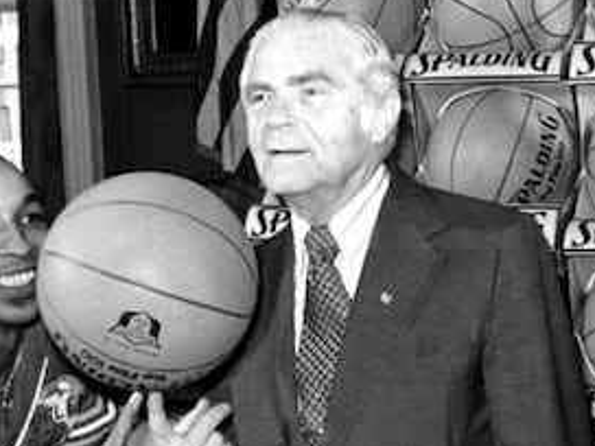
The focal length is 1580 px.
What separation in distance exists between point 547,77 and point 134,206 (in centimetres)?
123

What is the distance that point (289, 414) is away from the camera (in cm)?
233

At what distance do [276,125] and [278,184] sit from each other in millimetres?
86

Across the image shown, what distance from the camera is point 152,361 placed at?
95.8 inches

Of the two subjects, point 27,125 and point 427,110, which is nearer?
point 427,110

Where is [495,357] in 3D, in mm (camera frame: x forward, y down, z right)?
(2235, 190, 279)

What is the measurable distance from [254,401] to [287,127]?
43cm

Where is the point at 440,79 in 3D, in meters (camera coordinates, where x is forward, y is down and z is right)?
(3.46, -0.31, 0.31)

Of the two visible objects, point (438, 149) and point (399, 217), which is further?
point (438, 149)

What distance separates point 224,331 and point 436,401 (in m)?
0.35

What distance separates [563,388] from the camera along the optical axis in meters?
2.27

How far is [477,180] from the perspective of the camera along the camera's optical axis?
3.45 m

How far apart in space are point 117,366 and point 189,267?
0.66ft

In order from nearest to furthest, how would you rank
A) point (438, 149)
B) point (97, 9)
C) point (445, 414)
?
point (445, 414) < point (438, 149) < point (97, 9)

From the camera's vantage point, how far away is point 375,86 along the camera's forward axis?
7.59ft

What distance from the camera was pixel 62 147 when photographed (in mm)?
6884

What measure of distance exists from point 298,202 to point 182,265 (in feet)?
0.70

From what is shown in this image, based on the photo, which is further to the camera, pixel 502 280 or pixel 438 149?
pixel 438 149

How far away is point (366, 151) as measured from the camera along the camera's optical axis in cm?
231

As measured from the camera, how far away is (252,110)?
232 centimetres

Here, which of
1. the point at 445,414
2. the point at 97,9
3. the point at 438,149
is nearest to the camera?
the point at 445,414

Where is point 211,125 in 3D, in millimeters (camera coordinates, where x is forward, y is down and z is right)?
(4832, -298, -265)

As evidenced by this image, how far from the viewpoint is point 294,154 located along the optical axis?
226cm
